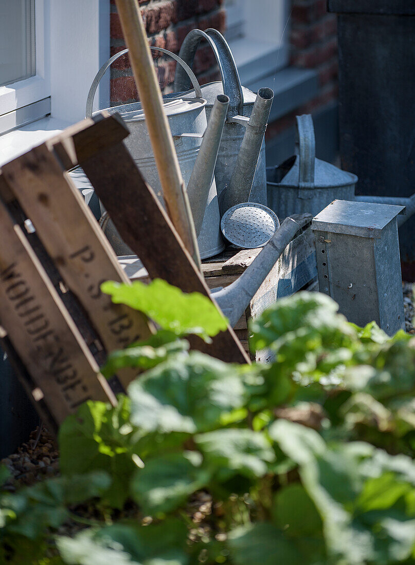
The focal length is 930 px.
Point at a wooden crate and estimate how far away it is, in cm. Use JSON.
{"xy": [237, 264], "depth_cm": 198.2}
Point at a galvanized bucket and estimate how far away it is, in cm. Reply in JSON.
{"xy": [184, 146], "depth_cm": 192.8}
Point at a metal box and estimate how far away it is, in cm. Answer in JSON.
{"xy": [361, 262], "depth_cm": 209.1}
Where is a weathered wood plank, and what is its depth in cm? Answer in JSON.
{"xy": [152, 235], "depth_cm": 154.2}
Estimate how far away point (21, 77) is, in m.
2.22
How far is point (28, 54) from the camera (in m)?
2.23
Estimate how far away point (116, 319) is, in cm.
148.4
